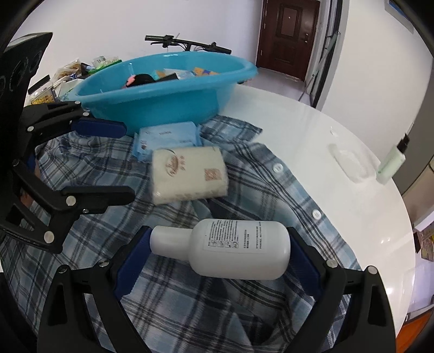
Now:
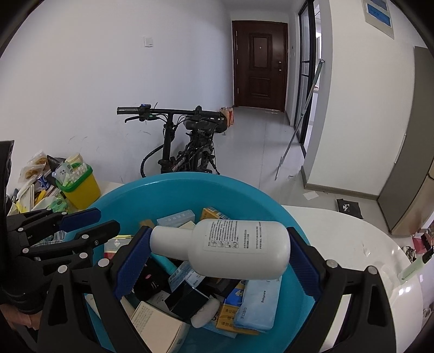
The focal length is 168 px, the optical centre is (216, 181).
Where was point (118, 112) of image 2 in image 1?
[146, 38]
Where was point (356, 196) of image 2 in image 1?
hidden
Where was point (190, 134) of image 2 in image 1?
hidden
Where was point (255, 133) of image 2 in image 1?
[271, 91]
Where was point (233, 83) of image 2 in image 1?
[258, 45]
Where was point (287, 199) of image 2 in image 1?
hidden
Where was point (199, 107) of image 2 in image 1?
[214, 43]
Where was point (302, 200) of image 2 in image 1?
hidden
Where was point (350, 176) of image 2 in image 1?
hidden
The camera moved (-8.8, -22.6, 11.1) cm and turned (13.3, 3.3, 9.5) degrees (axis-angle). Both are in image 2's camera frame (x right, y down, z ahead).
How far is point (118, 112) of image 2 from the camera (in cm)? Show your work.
In image 1: (146, 38)
Lens distortion: too large to triangulate
Depth by eye: about 58.4 cm
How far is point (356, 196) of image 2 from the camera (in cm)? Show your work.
In image 1: hidden, so can't triangulate
Depth by eye: about 128.3 cm
